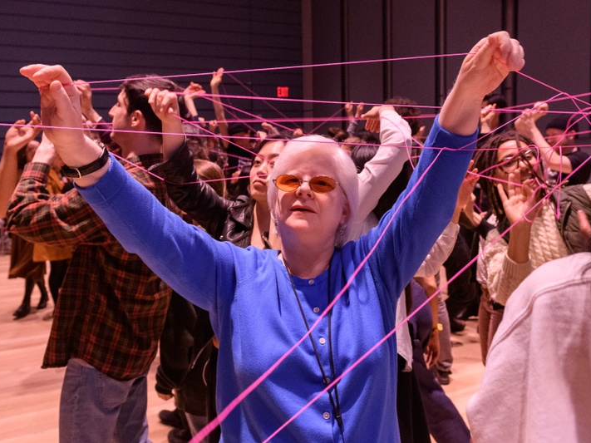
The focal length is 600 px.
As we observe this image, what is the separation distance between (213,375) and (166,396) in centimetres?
61

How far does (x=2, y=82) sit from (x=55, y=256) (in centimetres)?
522

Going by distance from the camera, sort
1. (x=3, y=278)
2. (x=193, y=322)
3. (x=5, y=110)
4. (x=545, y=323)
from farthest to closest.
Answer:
(x=5, y=110), (x=3, y=278), (x=193, y=322), (x=545, y=323)

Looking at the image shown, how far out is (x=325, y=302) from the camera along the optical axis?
1232mm

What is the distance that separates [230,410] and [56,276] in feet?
11.7

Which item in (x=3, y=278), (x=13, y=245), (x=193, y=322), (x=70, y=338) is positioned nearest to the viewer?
(x=70, y=338)

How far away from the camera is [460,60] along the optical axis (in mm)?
7190

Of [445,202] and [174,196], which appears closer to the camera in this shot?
[445,202]

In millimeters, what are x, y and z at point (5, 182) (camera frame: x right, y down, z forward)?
(-934, -126, 1935)

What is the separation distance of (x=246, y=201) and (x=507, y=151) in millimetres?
1011

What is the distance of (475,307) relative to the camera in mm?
4919

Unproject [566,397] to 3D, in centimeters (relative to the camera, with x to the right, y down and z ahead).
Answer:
(29, 19, 65)

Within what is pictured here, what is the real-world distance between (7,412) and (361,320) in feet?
9.40

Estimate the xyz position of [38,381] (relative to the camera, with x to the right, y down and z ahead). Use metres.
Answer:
(-1.62, 1.01, 3.79)

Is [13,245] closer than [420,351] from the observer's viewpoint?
No

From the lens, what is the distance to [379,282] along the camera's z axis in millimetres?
1267

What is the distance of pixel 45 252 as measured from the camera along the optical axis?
4.41 meters

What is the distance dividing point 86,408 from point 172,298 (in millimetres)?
594

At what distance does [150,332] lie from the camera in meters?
2.01

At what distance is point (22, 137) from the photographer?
6.35ft

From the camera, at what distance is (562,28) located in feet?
19.6

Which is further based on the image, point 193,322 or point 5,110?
point 5,110

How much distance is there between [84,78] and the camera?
8.83 metres
